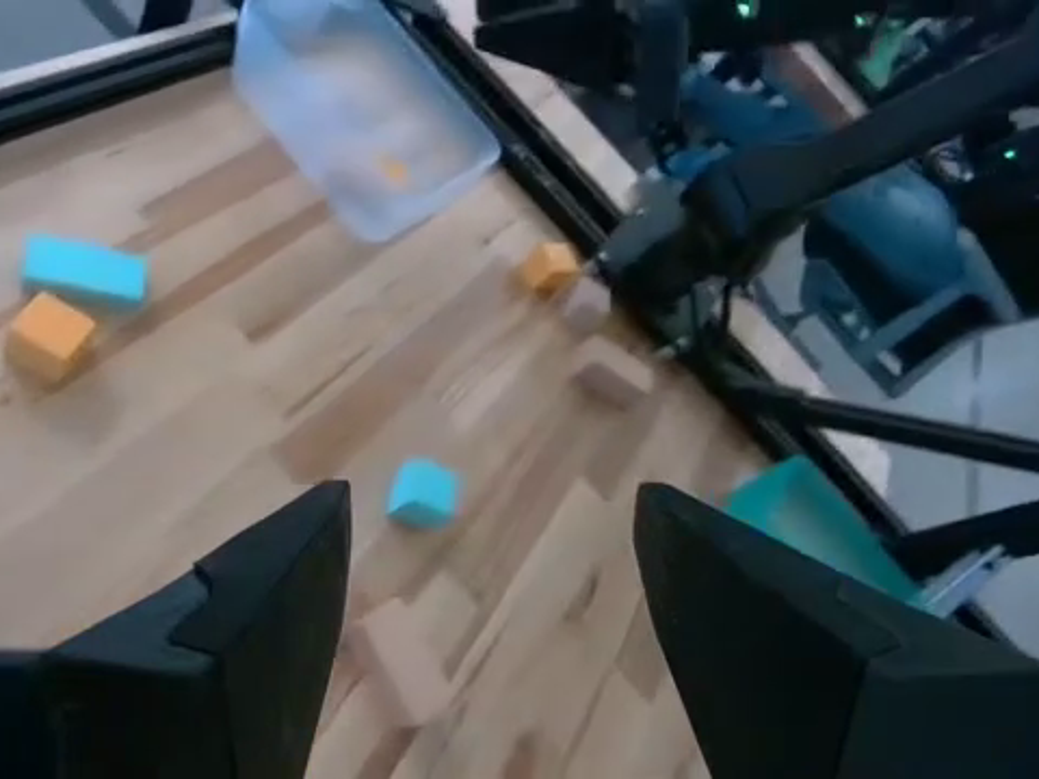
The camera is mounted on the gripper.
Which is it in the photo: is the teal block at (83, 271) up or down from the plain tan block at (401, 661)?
Up
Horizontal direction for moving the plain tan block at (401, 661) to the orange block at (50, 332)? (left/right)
Left
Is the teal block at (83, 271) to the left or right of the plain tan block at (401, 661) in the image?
Left
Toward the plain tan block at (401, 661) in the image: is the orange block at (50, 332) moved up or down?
Down
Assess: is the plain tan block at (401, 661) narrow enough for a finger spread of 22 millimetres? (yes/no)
No
